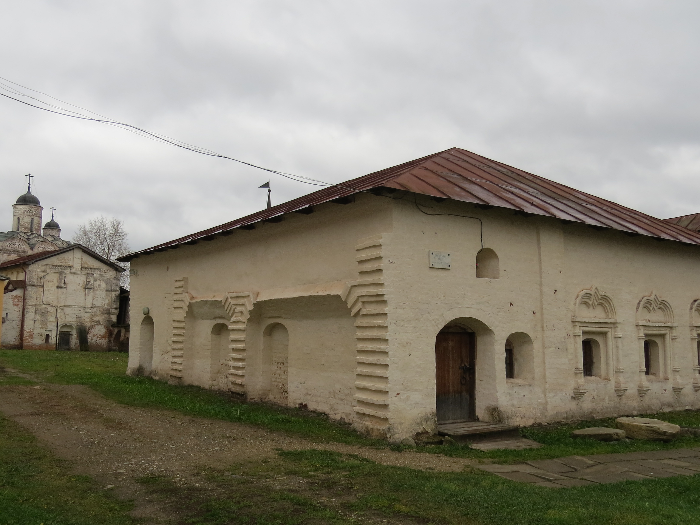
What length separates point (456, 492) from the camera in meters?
6.16

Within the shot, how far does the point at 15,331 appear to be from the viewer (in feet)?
106

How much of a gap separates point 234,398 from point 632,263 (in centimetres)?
999

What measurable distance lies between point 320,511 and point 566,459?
4576mm

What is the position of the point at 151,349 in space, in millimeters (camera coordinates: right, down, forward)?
(-6989, 3068, 19643)

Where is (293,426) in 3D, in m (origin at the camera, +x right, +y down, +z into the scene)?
(-1.05, 3.05, 10.50)

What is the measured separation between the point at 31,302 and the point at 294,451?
30.4m

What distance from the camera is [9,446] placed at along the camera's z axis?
789 centimetres

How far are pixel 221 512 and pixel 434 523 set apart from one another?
2.00 m

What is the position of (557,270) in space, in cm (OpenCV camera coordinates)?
(420, 17, 1169)

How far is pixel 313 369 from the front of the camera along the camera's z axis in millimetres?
11589

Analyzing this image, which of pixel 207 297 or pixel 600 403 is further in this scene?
pixel 207 297

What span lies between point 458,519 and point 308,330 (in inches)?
271

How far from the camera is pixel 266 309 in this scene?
43.0 ft

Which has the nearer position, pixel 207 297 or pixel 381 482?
pixel 381 482

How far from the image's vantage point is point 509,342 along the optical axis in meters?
11.4

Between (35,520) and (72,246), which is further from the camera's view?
(72,246)

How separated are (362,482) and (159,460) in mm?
2917

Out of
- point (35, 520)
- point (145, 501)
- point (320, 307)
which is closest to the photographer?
point (35, 520)

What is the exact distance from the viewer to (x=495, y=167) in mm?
14081

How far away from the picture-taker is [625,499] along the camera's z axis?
19.8ft

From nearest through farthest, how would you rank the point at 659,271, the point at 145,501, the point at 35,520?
the point at 35,520, the point at 145,501, the point at 659,271

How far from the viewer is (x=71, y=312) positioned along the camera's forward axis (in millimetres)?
33815
